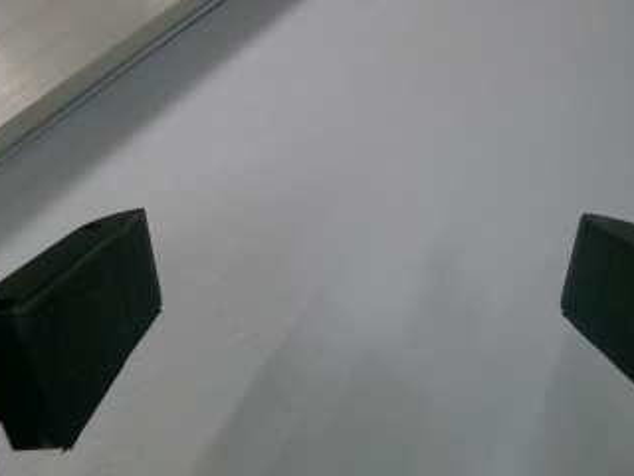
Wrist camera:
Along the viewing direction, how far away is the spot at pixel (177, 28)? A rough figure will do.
About 24 centimeters.
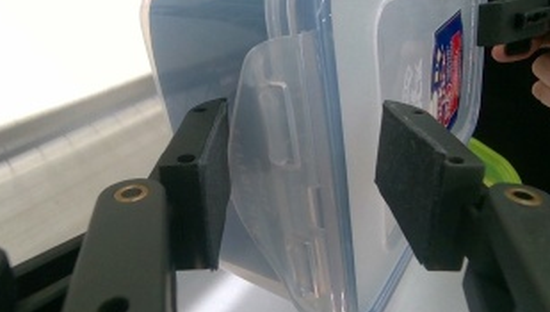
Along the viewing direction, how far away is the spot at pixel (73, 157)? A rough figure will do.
About 34 centimeters.
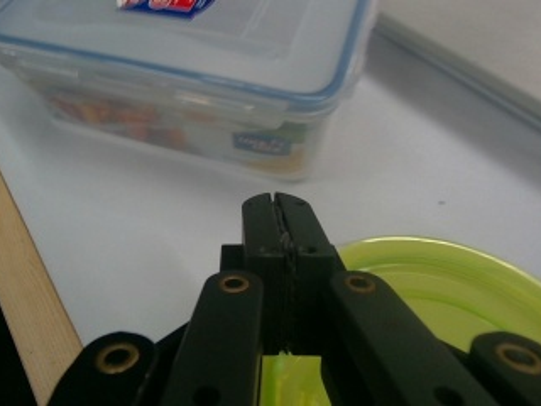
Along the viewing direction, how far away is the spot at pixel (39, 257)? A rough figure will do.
About 18 centimeters.
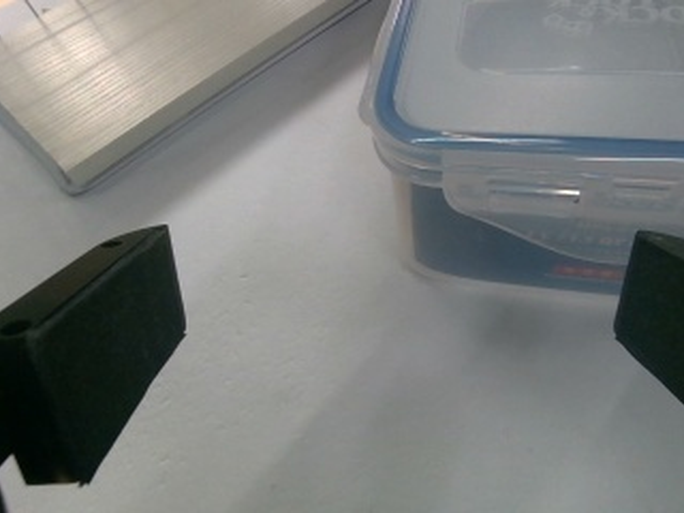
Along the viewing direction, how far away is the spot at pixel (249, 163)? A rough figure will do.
About 21 centimeters.
